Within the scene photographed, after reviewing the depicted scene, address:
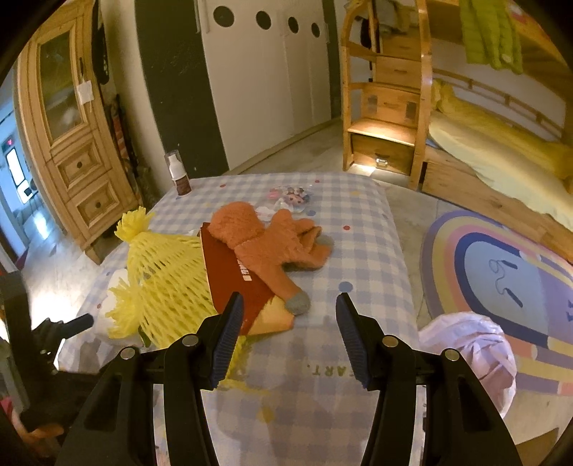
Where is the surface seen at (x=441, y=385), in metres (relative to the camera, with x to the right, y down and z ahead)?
(0.053, 0.050, 0.052)

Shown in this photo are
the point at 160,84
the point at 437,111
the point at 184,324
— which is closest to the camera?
the point at 184,324

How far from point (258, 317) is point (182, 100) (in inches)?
45.90

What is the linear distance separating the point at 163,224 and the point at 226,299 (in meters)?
0.250

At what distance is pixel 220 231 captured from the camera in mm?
235

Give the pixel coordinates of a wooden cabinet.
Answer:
(72, 136)

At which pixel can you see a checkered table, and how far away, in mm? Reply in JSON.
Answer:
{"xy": [358, 222], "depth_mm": 297}

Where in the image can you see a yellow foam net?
(165, 272)

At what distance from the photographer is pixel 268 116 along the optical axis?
4.645 feet

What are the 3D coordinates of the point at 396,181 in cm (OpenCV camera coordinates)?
(64.7, -38.0, 119.1)

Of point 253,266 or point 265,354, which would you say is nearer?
point 265,354

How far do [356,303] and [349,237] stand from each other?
3.78 inches

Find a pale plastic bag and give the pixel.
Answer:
[472, 351]

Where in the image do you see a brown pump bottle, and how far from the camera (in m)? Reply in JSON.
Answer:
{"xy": [178, 177], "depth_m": 0.385}

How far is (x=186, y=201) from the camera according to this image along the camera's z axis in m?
0.392

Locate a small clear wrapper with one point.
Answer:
[292, 195]

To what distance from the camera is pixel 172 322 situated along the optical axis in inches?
5.82

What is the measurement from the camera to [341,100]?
7.190 ft

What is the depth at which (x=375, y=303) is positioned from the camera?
0.205 meters

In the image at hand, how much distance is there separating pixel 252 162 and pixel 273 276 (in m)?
1.434

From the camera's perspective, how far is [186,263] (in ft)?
0.624

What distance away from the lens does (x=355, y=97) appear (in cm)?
167.5

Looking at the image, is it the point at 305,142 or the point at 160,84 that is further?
the point at 305,142
